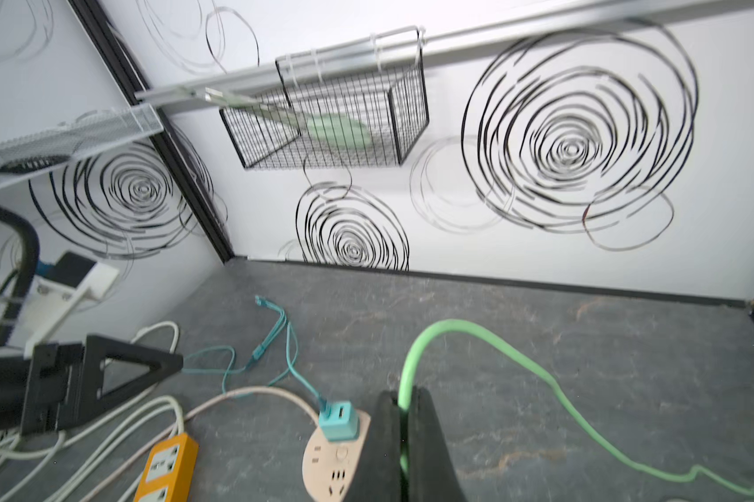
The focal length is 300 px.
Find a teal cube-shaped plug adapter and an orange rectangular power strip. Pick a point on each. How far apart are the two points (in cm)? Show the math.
Teal cube-shaped plug adapter: at (338, 416), depth ≈ 36.4 cm
Orange rectangular power strip: at (167, 477), depth ≈ 38.3 cm
Difference across the image ≈ 24.0 cm
Depth difference = 38.3 - 36.4 = 1.9 cm
Distance = sqrt(difference across the image^2 + depth difference^2) = sqrt(24.0^2 + 1.9^2) = 24.1 cm
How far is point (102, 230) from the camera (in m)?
0.647
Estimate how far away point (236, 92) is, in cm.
57.4
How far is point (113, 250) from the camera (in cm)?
66.6
